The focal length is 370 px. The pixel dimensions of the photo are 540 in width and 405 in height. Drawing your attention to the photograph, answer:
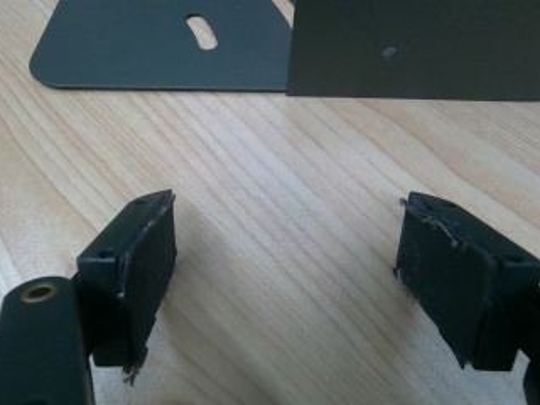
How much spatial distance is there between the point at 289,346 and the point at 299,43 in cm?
9.2

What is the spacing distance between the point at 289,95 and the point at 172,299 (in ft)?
0.275

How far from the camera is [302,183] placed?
0.119 meters

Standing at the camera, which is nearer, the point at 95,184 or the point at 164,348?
the point at 164,348

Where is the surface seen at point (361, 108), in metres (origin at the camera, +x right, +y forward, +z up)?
(0.034, 0.136, 0.034)

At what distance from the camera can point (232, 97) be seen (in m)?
0.137

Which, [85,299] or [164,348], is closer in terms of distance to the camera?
[85,299]

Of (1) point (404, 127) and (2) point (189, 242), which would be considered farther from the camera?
(1) point (404, 127)

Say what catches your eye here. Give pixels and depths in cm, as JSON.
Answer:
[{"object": "rack", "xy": [162, 43], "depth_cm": 14.9}]

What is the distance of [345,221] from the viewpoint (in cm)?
11.3

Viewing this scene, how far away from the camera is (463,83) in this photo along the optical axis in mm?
133

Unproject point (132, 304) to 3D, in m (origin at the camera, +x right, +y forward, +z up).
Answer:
(-0.024, 0.062, -0.018)

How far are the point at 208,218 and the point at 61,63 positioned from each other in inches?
3.62

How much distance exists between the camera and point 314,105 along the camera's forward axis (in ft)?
0.448

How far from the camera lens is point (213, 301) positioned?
100 millimetres

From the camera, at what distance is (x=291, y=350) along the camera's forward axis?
0.311 feet

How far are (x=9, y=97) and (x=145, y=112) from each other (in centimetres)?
5.4

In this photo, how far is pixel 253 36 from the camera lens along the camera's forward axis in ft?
0.501
